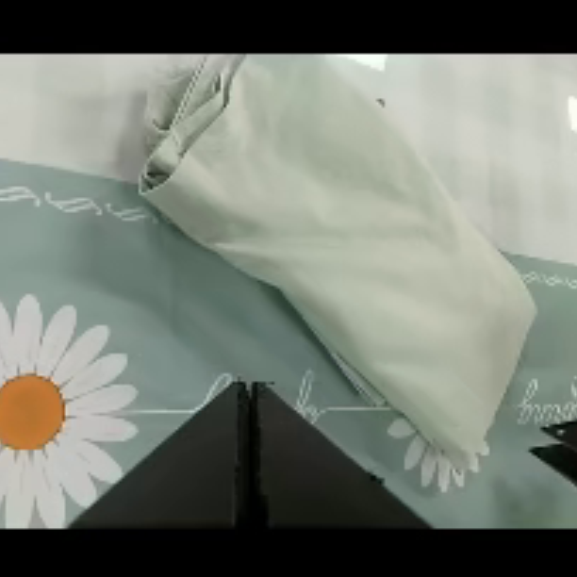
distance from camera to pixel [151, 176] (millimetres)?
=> 406 millimetres
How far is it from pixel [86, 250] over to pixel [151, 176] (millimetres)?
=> 64 millimetres
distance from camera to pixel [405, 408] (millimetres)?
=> 499 millimetres
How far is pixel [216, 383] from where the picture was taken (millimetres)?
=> 406 millimetres
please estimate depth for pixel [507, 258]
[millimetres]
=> 612 millimetres
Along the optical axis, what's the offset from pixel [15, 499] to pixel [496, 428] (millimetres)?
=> 235 millimetres
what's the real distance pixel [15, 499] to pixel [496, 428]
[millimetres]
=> 384 millimetres
